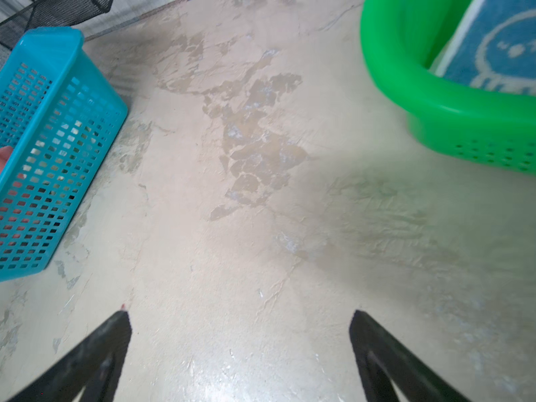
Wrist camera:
Which way must the camera pan, right or left, for the green basket seen at <504, 130> to arrive at the middle of the frame?
Right
Which way, left or right, should the green basket seen at <504, 130> be pushed, as seen from the camera, to bring it to the middle of the picture?
Left
